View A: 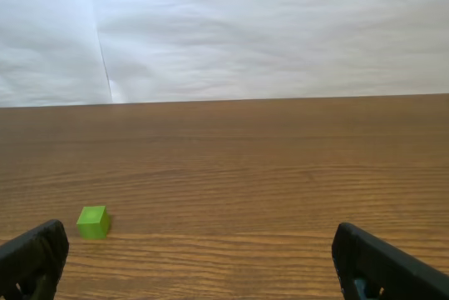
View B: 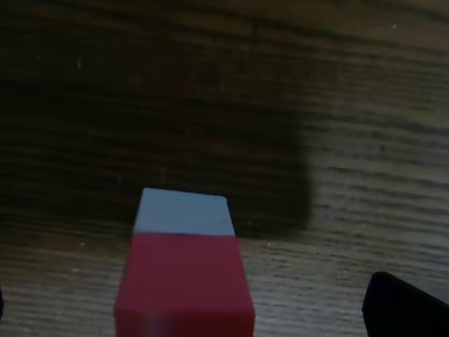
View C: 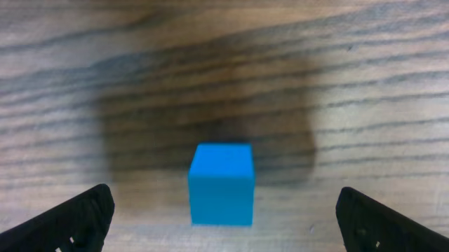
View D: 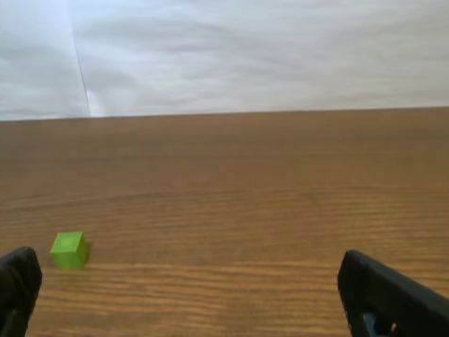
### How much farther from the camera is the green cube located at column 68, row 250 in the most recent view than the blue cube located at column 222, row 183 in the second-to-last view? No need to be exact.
218 mm

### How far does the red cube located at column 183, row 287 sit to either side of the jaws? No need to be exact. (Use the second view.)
right by 2 mm

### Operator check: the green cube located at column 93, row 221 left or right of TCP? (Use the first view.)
left

